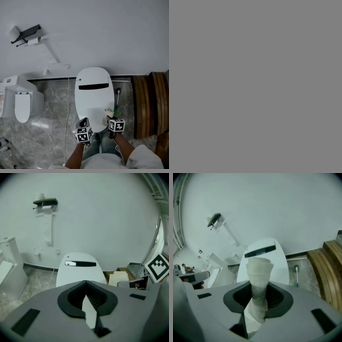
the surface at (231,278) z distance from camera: 102.6 centimetres
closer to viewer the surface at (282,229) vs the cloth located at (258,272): the cloth located at (258,272)
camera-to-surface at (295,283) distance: 50.8 centimetres
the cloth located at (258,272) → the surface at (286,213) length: 60.7 centimetres
